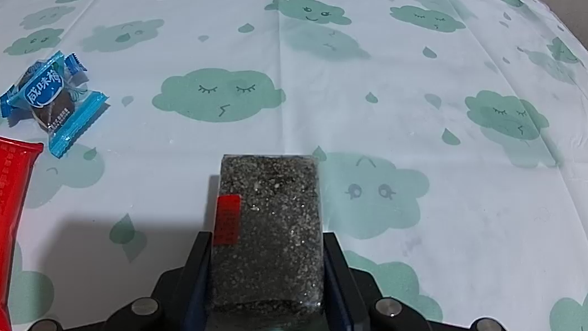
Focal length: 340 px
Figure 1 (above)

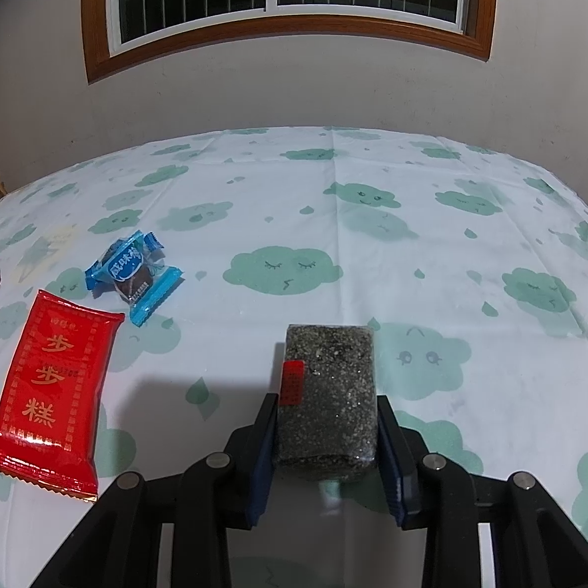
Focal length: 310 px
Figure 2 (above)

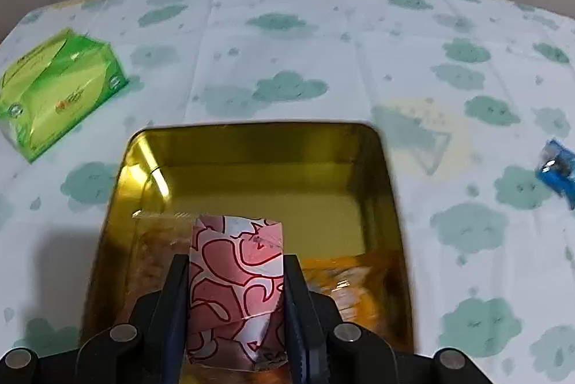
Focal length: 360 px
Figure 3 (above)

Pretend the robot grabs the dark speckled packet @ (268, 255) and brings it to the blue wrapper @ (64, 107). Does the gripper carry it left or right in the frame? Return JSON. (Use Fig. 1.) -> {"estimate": "left"}
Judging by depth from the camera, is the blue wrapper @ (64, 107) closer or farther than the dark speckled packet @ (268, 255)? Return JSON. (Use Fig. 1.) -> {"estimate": "farther"}
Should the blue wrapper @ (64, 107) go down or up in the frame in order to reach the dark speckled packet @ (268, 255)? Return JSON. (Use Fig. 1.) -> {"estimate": "down"}
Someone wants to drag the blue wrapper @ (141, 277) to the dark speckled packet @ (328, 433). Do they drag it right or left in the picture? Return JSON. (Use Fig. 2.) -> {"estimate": "right"}
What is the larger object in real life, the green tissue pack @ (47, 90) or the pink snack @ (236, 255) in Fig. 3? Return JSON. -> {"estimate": "green tissue pack"}
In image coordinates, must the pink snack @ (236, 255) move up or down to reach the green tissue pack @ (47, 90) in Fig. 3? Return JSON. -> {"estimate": "up"}
